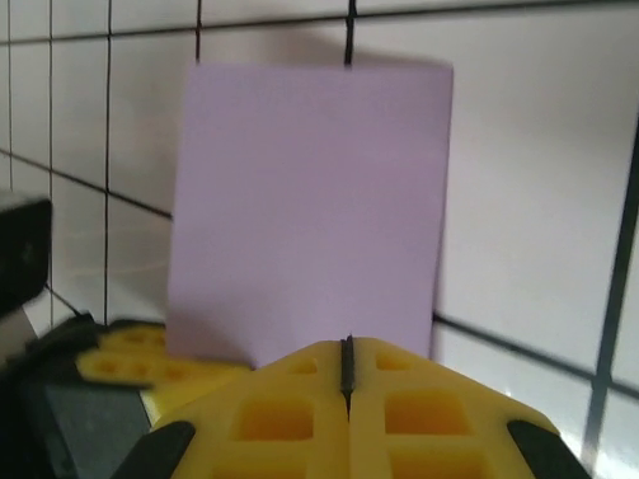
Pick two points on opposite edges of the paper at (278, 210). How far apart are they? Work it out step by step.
Actual span: about 9.9 cm
Opposite edges: (176, 203), (440, 222)
Span in the image = sqrt((440 - 176)^2 + (222 - 203)^2) = 265 px
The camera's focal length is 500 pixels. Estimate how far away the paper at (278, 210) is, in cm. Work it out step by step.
Depth = focal length * actual span / span in the image = 500 * 9.9 / 265 = 18.7 cm
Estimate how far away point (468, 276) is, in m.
0.159
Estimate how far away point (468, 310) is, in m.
0.160
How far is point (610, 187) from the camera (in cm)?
13.1
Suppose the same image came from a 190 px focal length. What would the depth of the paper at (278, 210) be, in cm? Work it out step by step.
Depth = focal length * actual span / span in the image = 190 * 9.9 / 265 = 7.1 cm
